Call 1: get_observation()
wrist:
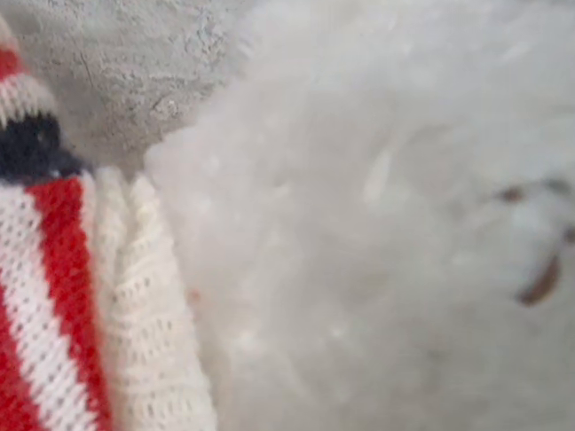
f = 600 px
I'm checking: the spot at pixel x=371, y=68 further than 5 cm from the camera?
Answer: yes
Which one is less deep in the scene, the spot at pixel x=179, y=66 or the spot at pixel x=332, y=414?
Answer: The nearer one is the spot at pixel x=332, y=414.
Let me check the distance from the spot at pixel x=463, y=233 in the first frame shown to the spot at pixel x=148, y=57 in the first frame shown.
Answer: It comes to 17.0 cm.
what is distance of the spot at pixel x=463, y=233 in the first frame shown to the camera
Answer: Estimated at 9.2 cm.
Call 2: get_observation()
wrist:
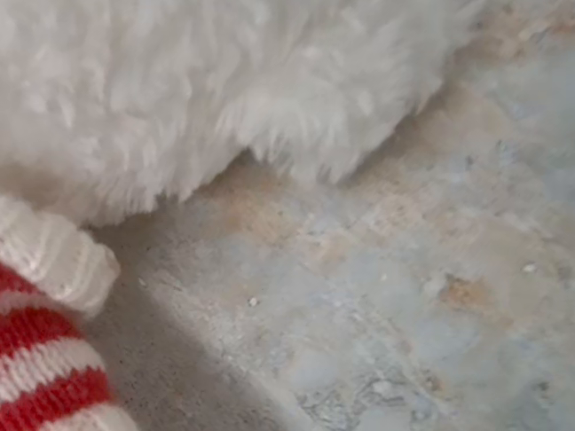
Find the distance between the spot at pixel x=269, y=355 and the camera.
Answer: 13.7 cm.
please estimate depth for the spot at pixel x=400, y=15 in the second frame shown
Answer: It's 13.5 cm away.
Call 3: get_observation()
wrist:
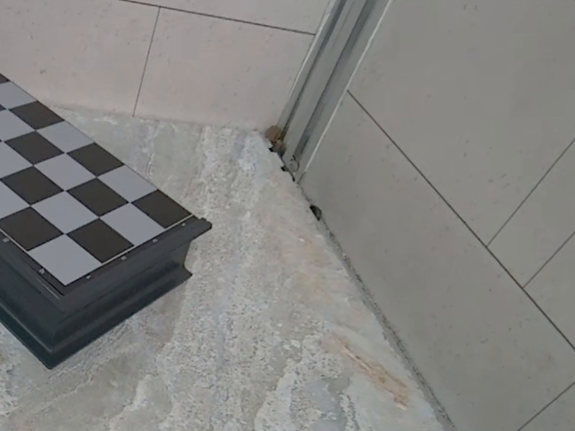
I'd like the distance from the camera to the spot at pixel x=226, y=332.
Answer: Depth: 35.7 cm.
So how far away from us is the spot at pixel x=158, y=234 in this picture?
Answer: It's 33.8 cm away.
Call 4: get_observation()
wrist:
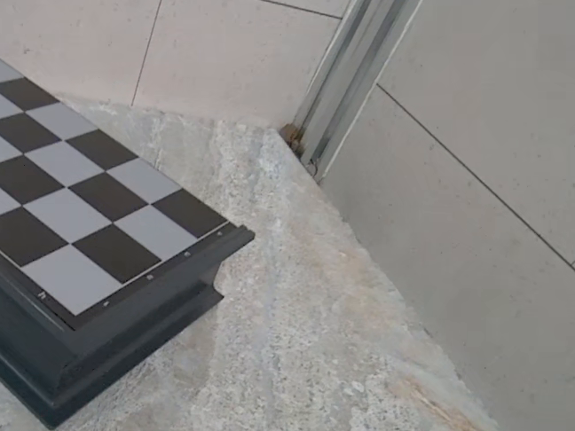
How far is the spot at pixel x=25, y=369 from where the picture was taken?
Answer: About 20.5 cm.
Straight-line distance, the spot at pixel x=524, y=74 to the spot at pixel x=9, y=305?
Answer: Just about 34.1 cm.
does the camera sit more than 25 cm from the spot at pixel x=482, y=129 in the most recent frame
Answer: yes
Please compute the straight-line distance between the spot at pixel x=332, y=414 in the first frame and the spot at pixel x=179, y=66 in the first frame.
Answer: It comes to 17.1 cm.
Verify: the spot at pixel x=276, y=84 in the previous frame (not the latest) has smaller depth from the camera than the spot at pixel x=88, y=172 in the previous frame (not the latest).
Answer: no
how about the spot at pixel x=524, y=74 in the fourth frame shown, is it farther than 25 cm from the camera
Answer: yes
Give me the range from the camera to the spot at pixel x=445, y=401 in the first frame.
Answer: I'd estimate 9.0 cm.
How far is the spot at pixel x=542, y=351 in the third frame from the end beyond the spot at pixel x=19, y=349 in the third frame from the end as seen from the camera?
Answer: by 4.7 cm
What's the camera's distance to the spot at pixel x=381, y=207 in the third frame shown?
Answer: Its depth is about 53.3 cm.
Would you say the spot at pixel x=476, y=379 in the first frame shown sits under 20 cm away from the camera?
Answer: yes
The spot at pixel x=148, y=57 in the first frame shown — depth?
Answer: The depth is 23.3 cm.
